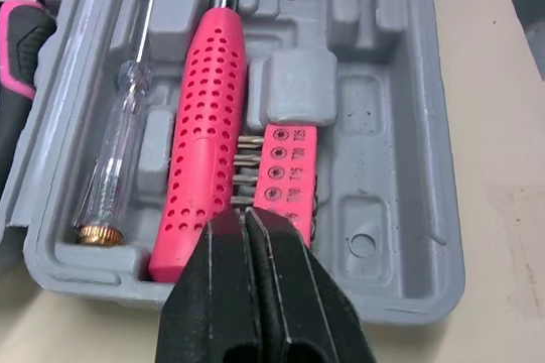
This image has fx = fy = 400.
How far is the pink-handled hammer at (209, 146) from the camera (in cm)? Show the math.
Physical span ≈ 2.0 cm
Opposite edges: (173, 140), (236, 151)
Span in the image = √((236 - 173)² + (151 - 140)²) = 64 px
Depth = focal length · physical span / span in the image = 400 · 2.0 / 64 = 12.5 cm
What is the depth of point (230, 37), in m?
0.135
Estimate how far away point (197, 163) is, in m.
0.118
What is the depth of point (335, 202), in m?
0.128
